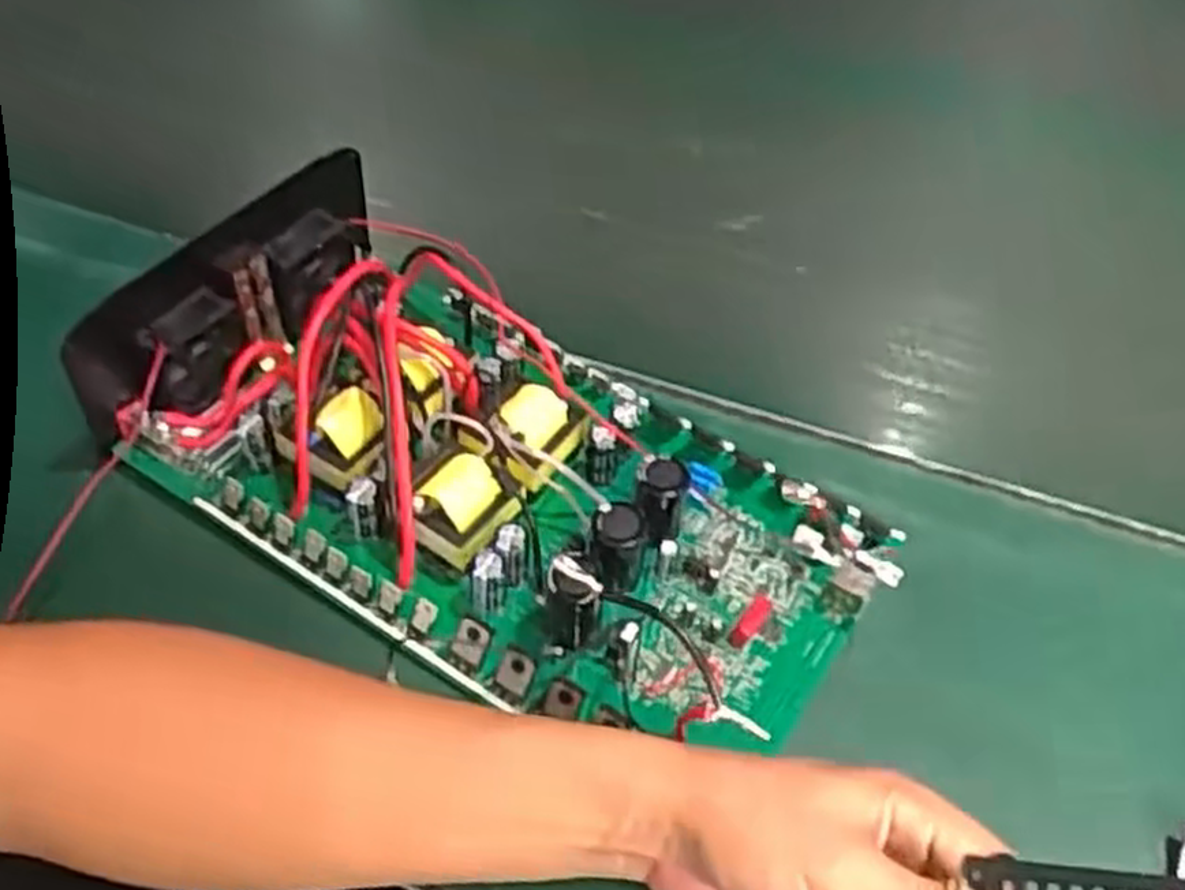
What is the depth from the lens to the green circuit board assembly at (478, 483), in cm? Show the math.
Edge pixels: (139, 273), (791, 731)
Real size across the line of sight ≈ 36.7 cm
Size in the image = sqrt((791 - 139)^2 + (731 - 273)^2) = 797 px
Focal length ≈ 1080 px
Distance from the camera = focal length * real size / size in the image = 1080 * 36.7 / 797 = 49.7 cm
